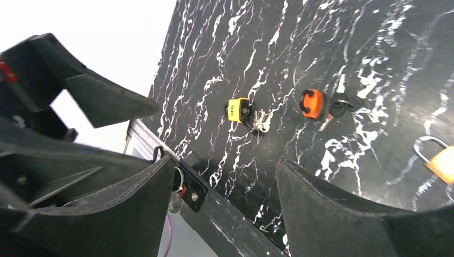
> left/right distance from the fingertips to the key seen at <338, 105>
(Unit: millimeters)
It's 182mm right.
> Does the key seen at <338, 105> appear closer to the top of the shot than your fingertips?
Yes.
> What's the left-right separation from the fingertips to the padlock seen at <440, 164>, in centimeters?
Estimate: 26.5cm right.
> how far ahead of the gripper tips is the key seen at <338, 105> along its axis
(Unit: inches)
Roughly 6.9in ahead of the tips.
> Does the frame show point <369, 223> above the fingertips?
No.
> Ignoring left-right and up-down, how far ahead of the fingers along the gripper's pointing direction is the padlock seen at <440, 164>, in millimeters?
Looks like 61mm.
